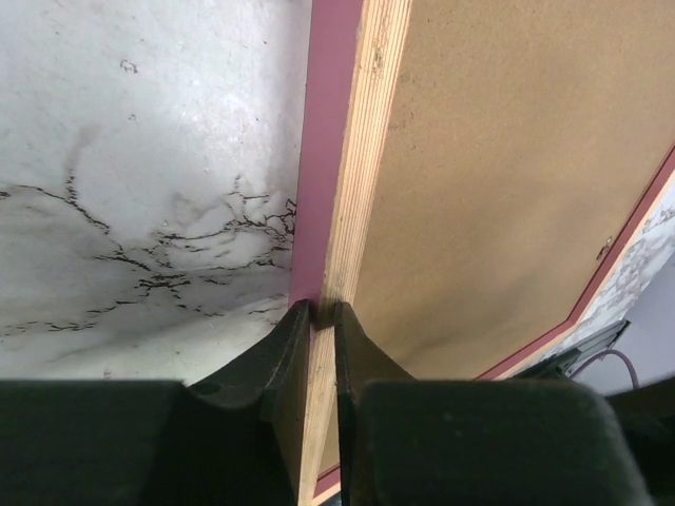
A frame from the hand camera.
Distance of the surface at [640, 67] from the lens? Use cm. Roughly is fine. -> about 21 cm
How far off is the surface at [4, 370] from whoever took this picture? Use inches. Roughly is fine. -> about 4 in
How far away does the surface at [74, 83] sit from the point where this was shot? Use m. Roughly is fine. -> about 0.08 m
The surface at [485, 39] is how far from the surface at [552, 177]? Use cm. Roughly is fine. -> about 11 cm
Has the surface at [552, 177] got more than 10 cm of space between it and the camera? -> yep
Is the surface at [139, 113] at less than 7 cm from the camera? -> nope
